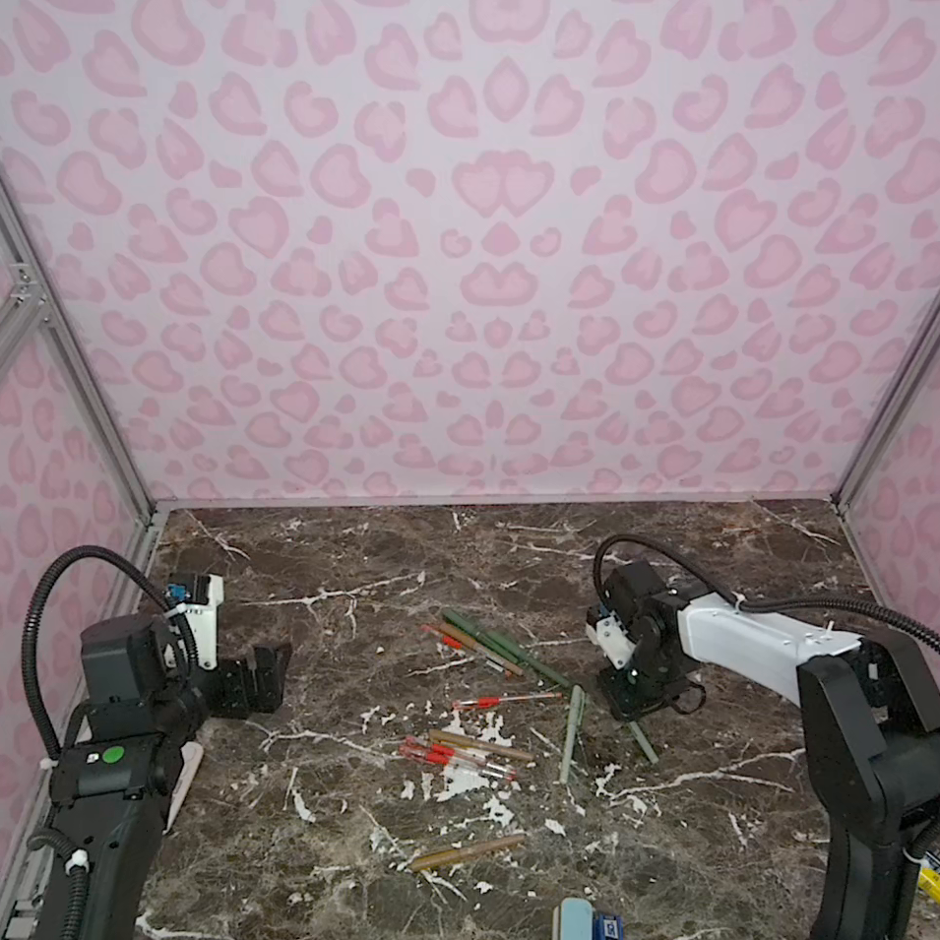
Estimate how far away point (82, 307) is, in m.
0.993
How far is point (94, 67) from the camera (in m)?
0.788
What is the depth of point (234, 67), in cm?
79.5
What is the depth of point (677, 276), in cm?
97.4
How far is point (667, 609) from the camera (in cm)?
73.4
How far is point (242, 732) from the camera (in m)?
0.971
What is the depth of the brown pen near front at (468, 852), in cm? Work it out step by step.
Real size ≈ 14.0 cm
Edge pixels: (411, 866), (525, 837)
Size in the image = sqrt((525 - 411)^2 + (866 - 837)^2) = 118 px
Focal length ≈ 740 px
Distance = focal length * real size / size in the image = 740 * 14.0 / 118 = 87.8 cm
